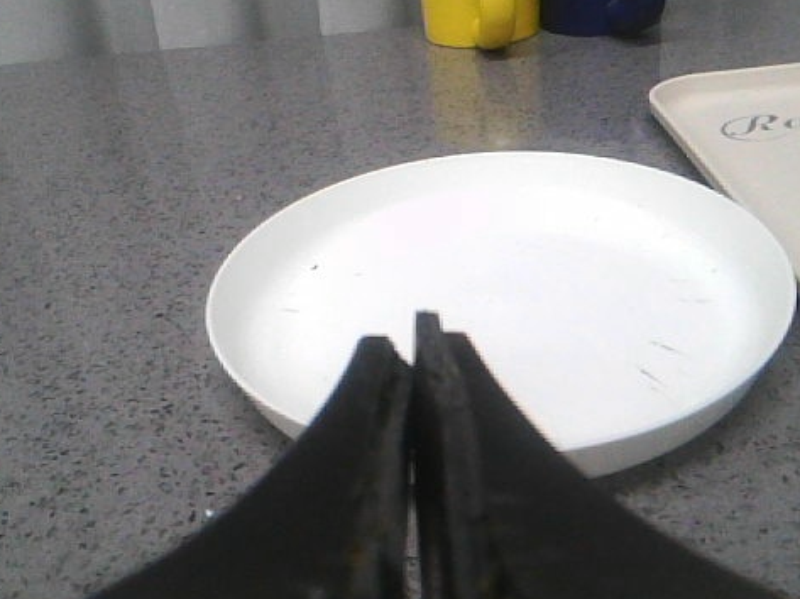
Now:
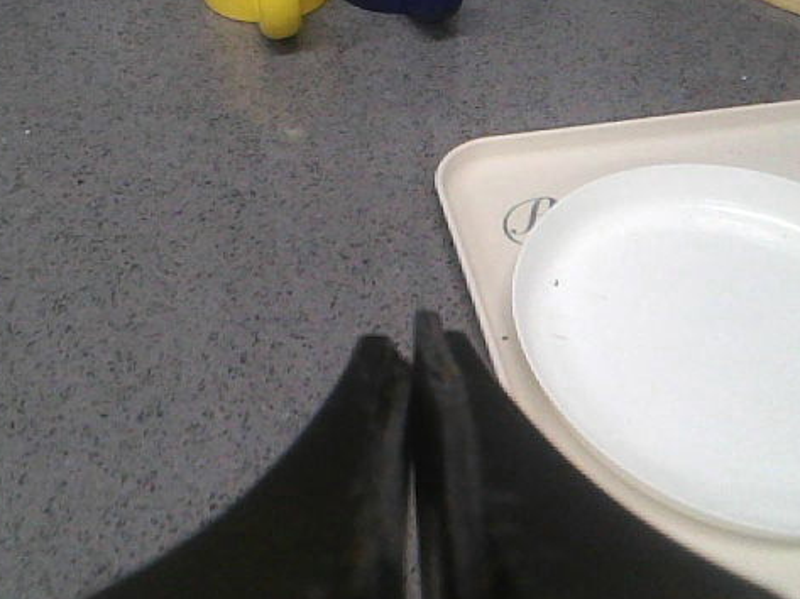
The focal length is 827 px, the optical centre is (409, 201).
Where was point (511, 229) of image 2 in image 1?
[730, 132]
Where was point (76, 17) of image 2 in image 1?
[322, 54]
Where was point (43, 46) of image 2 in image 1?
[295, 68]
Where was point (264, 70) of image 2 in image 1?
[480, 68]
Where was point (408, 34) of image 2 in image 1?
[613, 45]
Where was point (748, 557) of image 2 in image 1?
out of view
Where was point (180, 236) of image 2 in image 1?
[408, 147]
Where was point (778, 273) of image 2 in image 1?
out of view
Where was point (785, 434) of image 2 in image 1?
out of view
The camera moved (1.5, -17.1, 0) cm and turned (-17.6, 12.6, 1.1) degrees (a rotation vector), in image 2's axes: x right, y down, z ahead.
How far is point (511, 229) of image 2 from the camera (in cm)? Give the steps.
Match in image 1: (730, 132)
Lens distortion: small
With the camera's turn undone = (730, 132) rotated by (17.6, -12.6, -1.1) degrees = (545, -132)
Disparity in y = -132 - 229 = -361 px
Pixels from centre = -132 - 201 = -333 px
Depth = (focal length · move down - pixels from centre · move ahead) / disparity = (827 · (-17.1) - (-333) · 0) / (-361) = (-14141.7 - 0) / (-361) = -14141.7 / (-361) = 39.2 cm
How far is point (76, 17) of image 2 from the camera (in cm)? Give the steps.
Match in image 1: (322, 54)
Lens distortion: small
With the camera's turn undone = (322, 54) rotated by (17.6, -12.6, -1.1) degrees = (101, -246)
Disparity in y = -246 - 17 = -263 px
Pixels from centre = -246 - 201 = -447 px
Depth = (focal length · move down - pixels from centre · move ahead) / disparity = (827 · (-17.1) - (-447) · 0) / (-263) = (-14141.7 - 0) / (-263) = -14141.7 / (-263) = 53.8 cm
